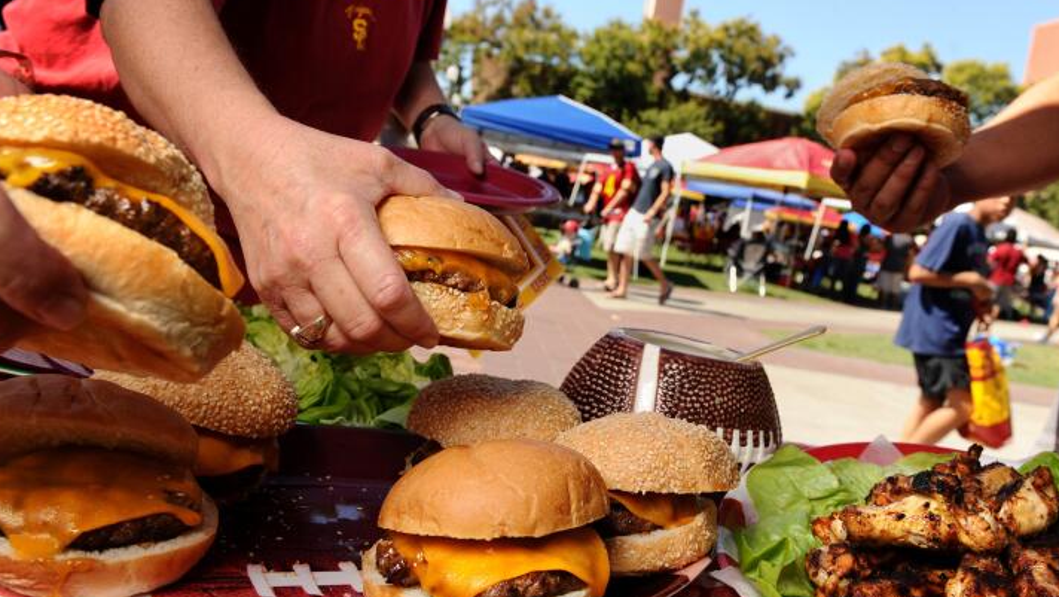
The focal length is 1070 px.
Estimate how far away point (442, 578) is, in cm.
47.1
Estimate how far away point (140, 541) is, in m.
0.461
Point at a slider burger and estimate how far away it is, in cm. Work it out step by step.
Pixel: (491, 541)
Edge pixels: (366, 576), (604, 511)
Apparent size = √((604 − 366)² + (576 − 511)²) = 247 px
Physical size ≈ 11.2 cm
Depth = focal length × physical size / apparent size = 1070 × 11.2 / 247 = 48.5 cm
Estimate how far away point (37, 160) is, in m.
0.392
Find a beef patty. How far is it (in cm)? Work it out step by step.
Pixel: (493, 593)
Edge pixels: (378, 569), (582, 588)
Apparent size = √((582 − 378)² + (588 − 569)²) = 205 px
Physical size ≈ 9.1 cm
Depth = focal length × physical size / apparent size = 1070 × 9.1 / 205 = 47.5 cm
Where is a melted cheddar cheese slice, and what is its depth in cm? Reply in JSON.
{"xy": [64, 160], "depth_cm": 40.0}
